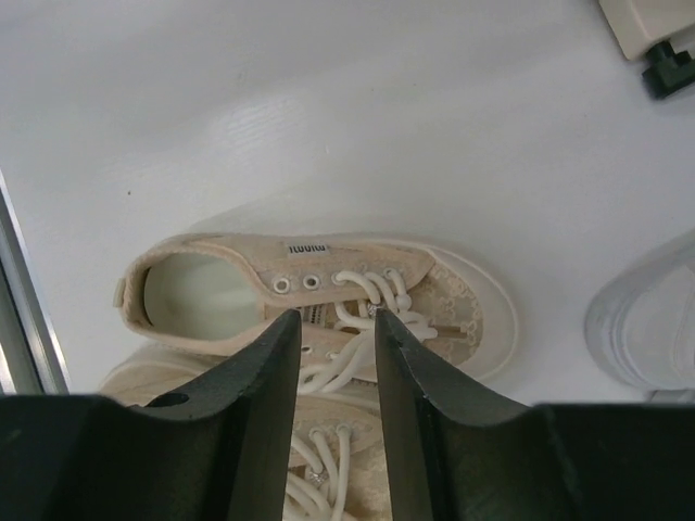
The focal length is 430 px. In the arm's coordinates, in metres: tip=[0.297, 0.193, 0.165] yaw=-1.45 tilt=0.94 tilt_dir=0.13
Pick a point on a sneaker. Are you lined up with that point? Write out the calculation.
Sneaker: at (203, 292)
Going straight down, the gripper lands at: (340, 311)
Gap right in the picture: about -0.087 m
Gap up in the picture: about 0.010 m
Picture right, in the arm's axes = (cos(yaw), sin(yaw)) = (cos(-1.45), sin(-1.45)) = (0.121, -0.993)
Picture up, in the arm's axes = (-sin(yaw), cos(yaw)) = (0.993, 0.121)
Move = gap right * picture right + gap up * picture up = -0.087 * (0.121, -0.993) + 0.010 * (0.993, 0.121) = (-0.001, 0.088) m
Target = tip + move = (0.297, 0.193) + (-0.001, 0.088) = (0.296, 0.281) m
Distance to move = sqrt((-0.001)^2 + 0.088^2) = 0.088 m
Lined up (within 0.02 m)? 0.088 >= 0.02, so no
